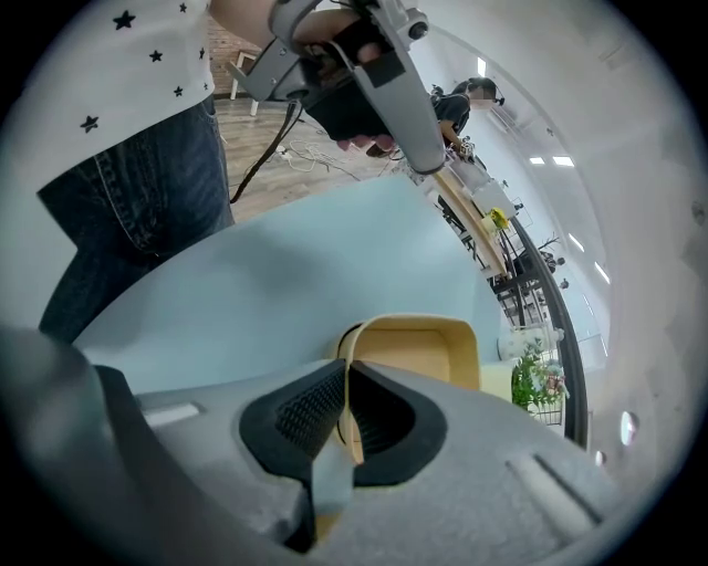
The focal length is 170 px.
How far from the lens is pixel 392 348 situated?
15.2 cm

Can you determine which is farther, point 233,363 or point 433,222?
point 433,222

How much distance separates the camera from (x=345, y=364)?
104 millimetres

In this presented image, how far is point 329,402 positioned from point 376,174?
273.7 cm

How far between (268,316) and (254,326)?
0.02 metres

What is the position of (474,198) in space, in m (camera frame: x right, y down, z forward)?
(0.917, -0.584, 1.028)

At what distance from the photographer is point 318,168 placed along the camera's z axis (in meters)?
1.61

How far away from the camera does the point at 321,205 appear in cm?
23.8

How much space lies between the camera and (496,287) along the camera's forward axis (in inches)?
38.23

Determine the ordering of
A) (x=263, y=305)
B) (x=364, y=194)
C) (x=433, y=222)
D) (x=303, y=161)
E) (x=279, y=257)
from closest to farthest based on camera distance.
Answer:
(x=263, y=305) → (x=279, y=257) → (x=364, y=194) → (x=433, y=222) → (x=303, y=161)

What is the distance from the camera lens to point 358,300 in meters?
0.21

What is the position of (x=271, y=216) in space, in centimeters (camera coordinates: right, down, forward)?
(-10.0, -7.4, 19.0)

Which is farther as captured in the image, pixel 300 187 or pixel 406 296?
pixel 300 187

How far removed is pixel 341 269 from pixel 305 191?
1.46 metres

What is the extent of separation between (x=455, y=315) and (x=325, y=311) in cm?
28.2

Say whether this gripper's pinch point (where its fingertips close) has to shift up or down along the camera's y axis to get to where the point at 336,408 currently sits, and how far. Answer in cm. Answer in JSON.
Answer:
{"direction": "down", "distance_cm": 3.6}

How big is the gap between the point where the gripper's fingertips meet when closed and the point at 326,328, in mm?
71

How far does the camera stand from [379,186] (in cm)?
35.6

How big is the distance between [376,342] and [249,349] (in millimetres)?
117

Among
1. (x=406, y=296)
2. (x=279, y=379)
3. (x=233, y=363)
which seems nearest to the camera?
(x=279, y=379)

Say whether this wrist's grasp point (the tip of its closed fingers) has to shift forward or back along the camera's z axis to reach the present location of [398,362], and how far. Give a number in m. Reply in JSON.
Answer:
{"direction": "forward", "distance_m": 0.045}

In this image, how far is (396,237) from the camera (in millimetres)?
306

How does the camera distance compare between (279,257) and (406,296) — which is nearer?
(279,257)

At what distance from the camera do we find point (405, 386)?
73mm

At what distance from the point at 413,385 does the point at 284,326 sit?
0.13 meters

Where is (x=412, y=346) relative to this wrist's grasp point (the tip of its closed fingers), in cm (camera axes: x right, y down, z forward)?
(6.8, 2.0, 5.2)

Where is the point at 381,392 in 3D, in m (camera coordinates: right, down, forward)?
(0.015, 0.060, 0.075)
